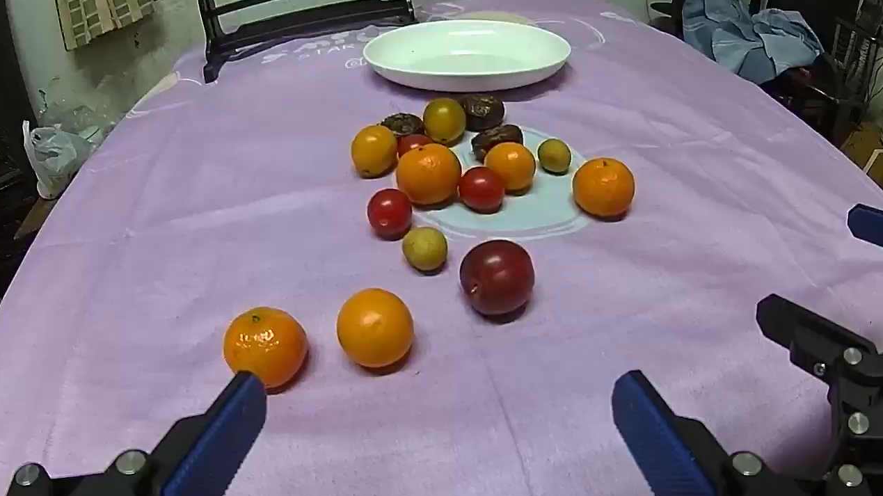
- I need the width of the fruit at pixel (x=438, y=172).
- 44 millimeters
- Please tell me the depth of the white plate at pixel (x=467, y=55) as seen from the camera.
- 515 millimeters
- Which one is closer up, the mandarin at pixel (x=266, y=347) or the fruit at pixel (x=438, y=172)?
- the mandarin
